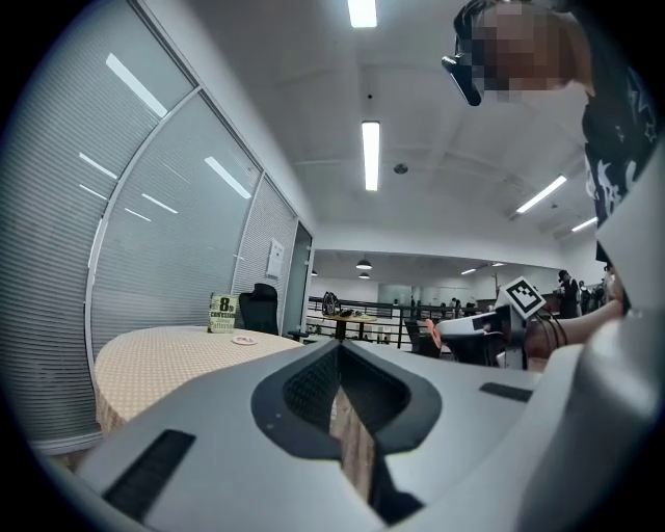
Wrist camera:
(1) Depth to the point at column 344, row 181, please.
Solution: The distance between the lens and the point at column 344, row 181 is 295.0 cm.
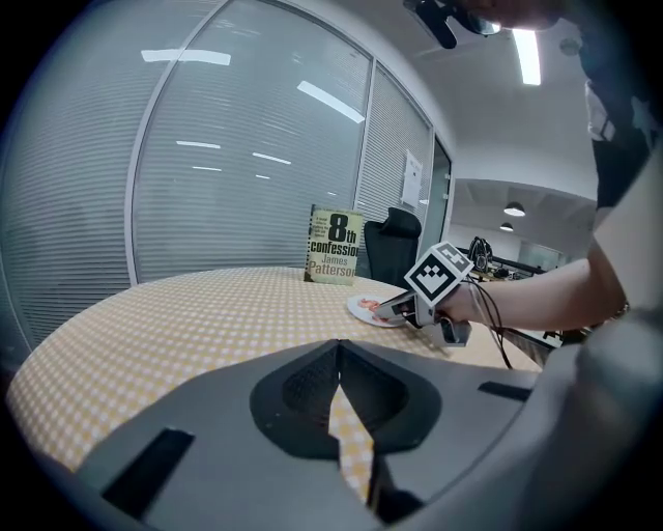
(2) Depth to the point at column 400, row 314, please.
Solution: The distance between the lens and the point at column 400, row 314 is 28.1 cm.
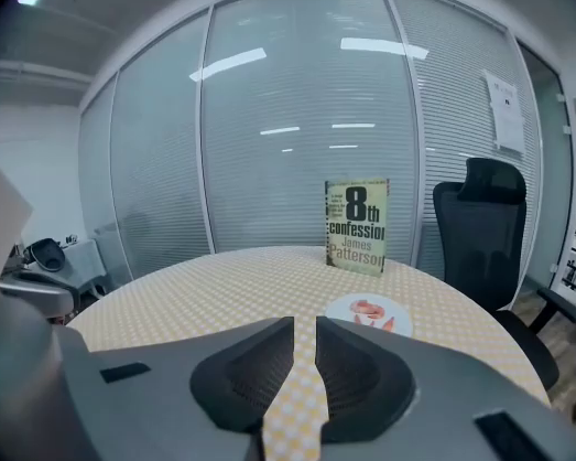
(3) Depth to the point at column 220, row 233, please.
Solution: The distance between the lens and the point at column 220, row 233 is 89.7 cm.
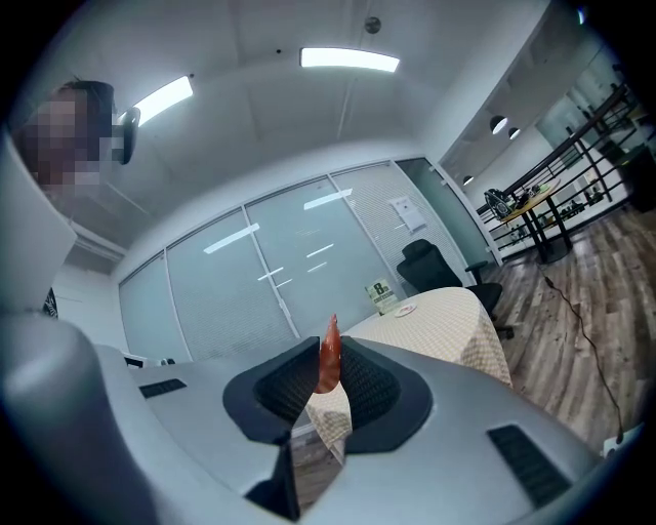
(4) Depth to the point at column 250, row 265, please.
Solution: The distance between the lens and the point at column 250, row 265 is 137.4 cm.
